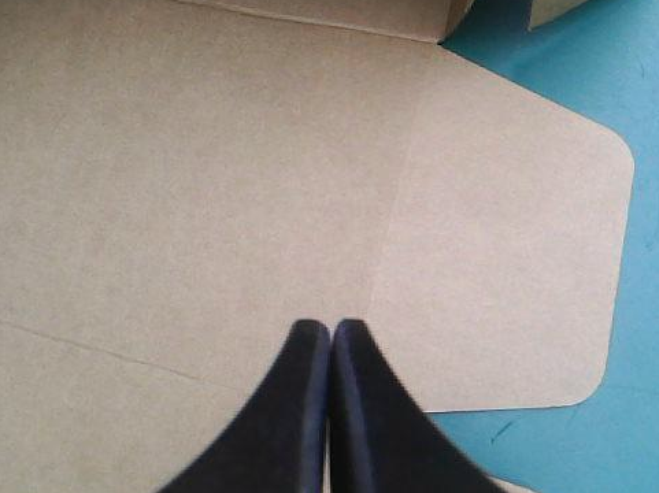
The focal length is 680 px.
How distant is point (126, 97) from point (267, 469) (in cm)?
30.0

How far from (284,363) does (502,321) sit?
0.697ft

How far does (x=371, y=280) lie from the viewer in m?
0.307

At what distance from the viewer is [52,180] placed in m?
0.335

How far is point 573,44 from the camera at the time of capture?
324 millimetres

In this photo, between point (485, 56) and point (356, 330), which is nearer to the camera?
point (356, 330)

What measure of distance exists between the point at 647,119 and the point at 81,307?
27.5 cm

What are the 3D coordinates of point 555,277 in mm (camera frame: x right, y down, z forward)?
(98, 13, 299)

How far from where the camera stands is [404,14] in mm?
337

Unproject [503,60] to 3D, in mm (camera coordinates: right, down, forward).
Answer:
(85, -91, 326)

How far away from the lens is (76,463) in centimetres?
30.2

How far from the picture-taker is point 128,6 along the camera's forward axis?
35.6cm

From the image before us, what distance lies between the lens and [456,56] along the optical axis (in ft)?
1.078

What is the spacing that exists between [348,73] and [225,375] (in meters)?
0.156

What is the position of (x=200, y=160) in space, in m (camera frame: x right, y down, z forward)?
(-0.063, -0.042, 0.329)

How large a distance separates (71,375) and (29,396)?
0.068 ft

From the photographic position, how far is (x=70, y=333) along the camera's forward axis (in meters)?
0.316

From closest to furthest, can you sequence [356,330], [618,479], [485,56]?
1. [356,330]
2. [618,479]
3. [485,56]

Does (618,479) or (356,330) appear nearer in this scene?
(356,330)

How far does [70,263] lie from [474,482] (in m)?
0.286

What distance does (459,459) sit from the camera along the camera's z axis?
80 millimetres

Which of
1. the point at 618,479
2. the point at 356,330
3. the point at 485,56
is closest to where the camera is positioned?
the point at 356,330
